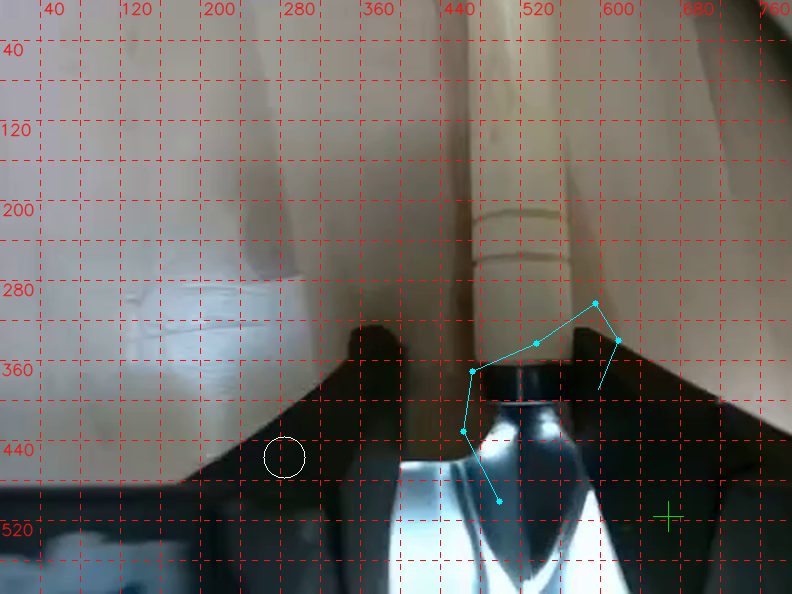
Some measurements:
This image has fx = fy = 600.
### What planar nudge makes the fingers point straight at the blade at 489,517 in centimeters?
left by 0.2 centimetres and down by 2.0 centimetres

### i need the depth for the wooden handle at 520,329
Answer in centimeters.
9.3 centimetres

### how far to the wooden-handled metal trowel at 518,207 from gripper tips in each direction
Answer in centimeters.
right by 0.2 centimetres, up by 3.0 centimetres and back by 0.5 centimetres

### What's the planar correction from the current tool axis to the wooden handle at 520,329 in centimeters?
right by 0.2 centimetres and up by 1.3 centimetres

